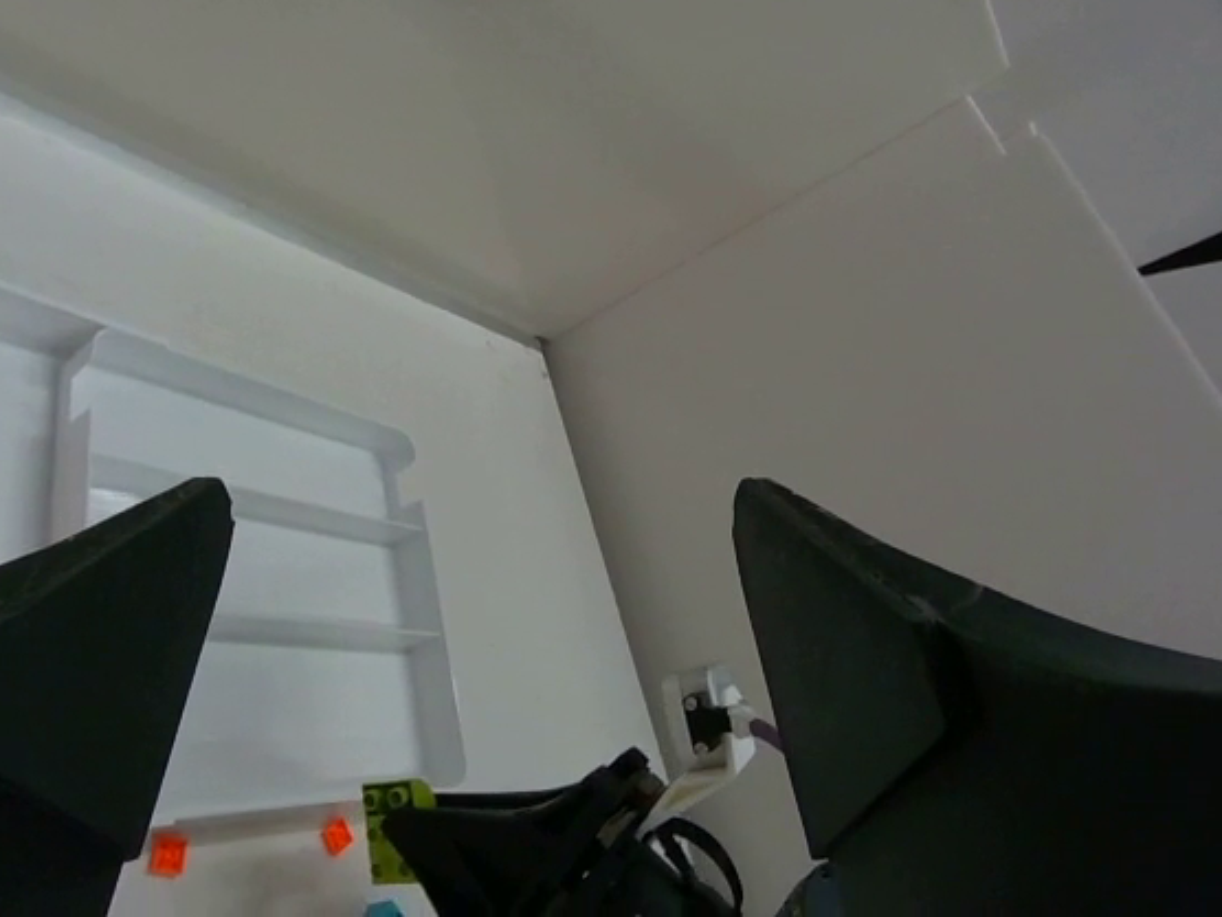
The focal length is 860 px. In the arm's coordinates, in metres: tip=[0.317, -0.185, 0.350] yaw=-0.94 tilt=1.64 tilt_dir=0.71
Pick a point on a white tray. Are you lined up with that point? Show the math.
White tray: pixel (25, 421)
Spot straight below the gripper: left of the picture
Offset right in the picture ≈ -0.007 m (as if seen from straight overhead; perspective puts the point's pixel right of the landing spot)
Offset up in the picture ≈ 0.223 m
Picture right, in the arm's axes = (cos(yaw), sin(yaw)) = (cos(-0.94), sin(-0.94)) = (0.590, -0.808)
Picture up, in the arm's axes = (-sin(yaw), cos(yaw)) = (0.808, 0.590)
Move = offset right × picture right + offset up × picture up = -0.007 × (0.590, -0.808) + 0.223 × (0.808, 0.590) = (0.176, 0.137) m
Goal = tip + move = (0.317, -0.185) + (0.176, 0.137) = (0.493, -0.048) m
Distance to move = √(0.176² + 0.137²) = 0.223 m
Lined up (within 0.02 m)? 0.223 ≥ 0.02, so no
